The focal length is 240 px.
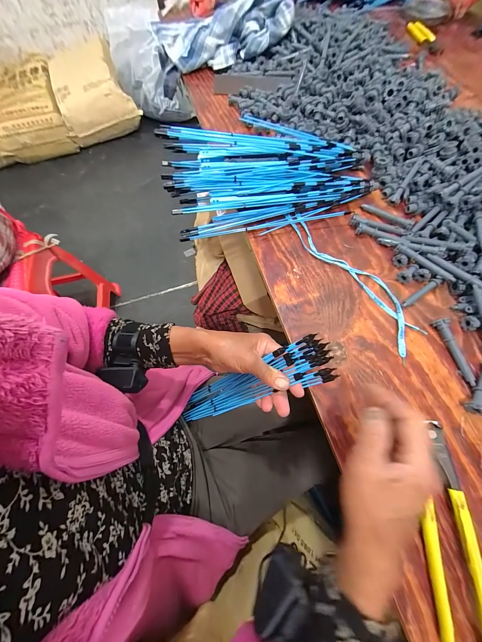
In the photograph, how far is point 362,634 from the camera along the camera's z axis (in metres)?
0.173

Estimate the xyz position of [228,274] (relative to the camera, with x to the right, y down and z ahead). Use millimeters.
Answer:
(-39, -147, 764)

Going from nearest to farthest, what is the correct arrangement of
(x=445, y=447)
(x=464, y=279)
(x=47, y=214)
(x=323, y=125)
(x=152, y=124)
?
(x=445, y=447), (x=464, y=279), (x=323, y=125), (x=47, y=214), (x=152, y=124)

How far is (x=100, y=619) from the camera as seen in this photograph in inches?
6.49

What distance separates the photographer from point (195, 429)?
506 mm

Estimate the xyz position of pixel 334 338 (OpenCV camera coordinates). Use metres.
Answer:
(0.141, 0.026, 0.366)

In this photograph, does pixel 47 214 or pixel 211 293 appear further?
pixel 47 214

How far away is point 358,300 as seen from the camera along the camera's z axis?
38.8cm

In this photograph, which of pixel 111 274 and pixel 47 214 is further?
pixel 47 214

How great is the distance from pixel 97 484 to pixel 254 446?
37.6cm

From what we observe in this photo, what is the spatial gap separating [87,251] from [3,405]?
5.457ft

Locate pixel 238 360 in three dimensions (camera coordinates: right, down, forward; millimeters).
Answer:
(-3, 50, 307)

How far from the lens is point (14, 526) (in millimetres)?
149

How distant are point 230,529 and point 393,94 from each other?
0.919m

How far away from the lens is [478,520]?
27.7 cm

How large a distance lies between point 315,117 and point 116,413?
69.6 cm

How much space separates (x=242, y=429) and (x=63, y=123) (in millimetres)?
2674

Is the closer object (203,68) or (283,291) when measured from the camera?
(283,291)

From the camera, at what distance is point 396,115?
508 mm

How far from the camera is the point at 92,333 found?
13.28 inches

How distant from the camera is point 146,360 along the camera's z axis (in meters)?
0.355

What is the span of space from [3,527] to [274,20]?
42.89 inches

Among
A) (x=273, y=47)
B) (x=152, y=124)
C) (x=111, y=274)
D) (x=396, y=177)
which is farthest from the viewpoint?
(x=152, y=124)
